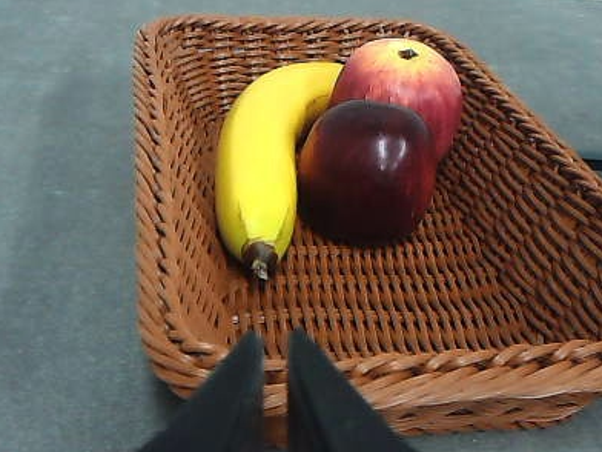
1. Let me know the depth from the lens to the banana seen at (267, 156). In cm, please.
It's roughly 31.7 cm from the lens.
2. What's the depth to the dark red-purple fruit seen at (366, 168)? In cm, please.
Roughly 30.3 cm from the viewpoint.
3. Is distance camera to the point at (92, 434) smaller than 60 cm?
yes
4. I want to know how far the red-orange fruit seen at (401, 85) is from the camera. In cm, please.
34.1 cm or so.
